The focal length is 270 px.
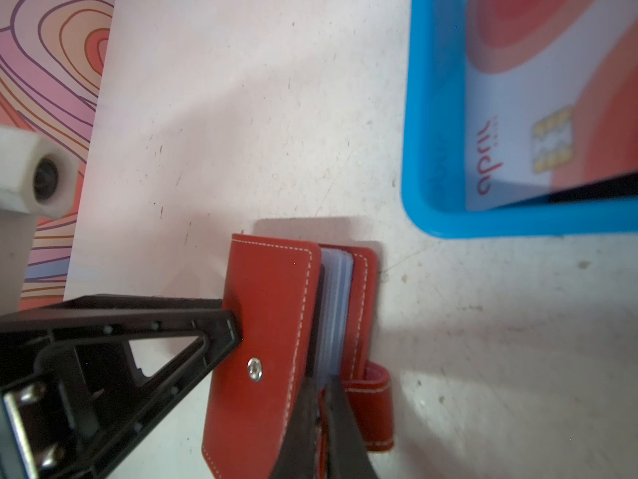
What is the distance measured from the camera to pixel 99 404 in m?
0.105

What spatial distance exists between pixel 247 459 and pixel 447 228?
0.114 m

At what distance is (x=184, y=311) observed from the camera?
0.113 meters

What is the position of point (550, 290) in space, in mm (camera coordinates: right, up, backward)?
(65, -14, -76)

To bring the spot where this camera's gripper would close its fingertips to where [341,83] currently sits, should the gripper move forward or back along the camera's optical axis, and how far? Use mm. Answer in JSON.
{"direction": "forward", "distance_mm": 36}

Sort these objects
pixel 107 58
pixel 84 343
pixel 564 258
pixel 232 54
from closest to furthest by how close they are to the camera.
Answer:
pixel 564 258
pixel 84 343
pixel 232 54
pixel 107 58

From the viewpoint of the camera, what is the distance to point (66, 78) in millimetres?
463

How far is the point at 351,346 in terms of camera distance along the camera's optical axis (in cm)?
10.2

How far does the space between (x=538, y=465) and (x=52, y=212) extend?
0.200 m

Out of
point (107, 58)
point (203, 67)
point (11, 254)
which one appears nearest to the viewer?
point (11, 254)

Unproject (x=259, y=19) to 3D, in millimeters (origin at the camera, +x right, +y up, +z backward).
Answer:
(-41, 141, -182)

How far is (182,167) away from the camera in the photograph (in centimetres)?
22.6

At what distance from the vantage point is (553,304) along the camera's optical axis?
2.97 inches

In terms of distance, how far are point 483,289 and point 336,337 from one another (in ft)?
0.174

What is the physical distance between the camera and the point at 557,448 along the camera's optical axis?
7.2cm

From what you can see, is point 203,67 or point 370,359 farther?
point 203,67

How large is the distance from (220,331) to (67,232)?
20.88 inches

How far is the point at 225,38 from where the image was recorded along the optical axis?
0.207 meters

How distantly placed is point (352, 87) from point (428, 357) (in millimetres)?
113

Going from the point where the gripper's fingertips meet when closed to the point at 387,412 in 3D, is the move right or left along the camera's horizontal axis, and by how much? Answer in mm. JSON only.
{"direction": "right", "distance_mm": 26}

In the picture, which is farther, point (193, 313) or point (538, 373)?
point (193, 313)

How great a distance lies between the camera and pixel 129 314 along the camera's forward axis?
0.104 metres

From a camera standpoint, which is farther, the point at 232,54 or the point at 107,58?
the point at 107,58

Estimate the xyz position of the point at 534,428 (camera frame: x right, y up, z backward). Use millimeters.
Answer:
(60, -49, -75)

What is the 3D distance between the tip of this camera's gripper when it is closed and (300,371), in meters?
0.007

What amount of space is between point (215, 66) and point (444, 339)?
237 mm

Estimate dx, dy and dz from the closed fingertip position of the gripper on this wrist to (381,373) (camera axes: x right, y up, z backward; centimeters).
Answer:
(2.5, 0.3, -0.6)
